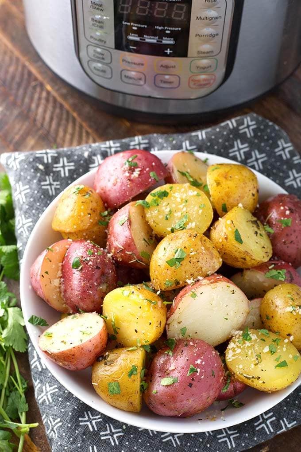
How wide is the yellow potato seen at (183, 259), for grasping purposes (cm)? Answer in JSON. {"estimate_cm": 4.6}
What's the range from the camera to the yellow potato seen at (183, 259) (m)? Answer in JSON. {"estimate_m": 0.565}
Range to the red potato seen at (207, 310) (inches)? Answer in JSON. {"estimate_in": 22.2}
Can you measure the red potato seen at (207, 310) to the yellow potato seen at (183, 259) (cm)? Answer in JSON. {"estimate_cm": 3.7}
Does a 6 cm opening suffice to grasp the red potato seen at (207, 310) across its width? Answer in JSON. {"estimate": true}
